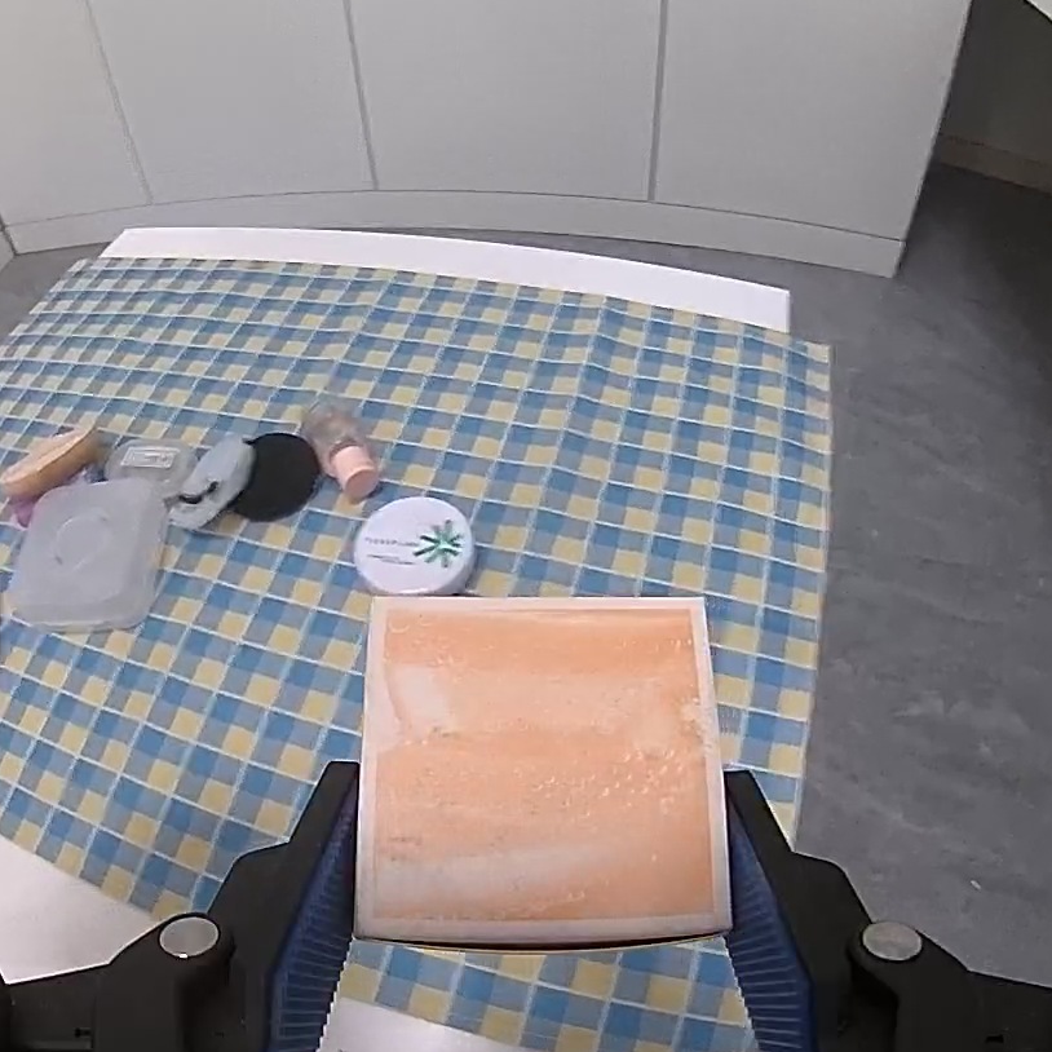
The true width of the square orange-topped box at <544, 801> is 1.9 inches.
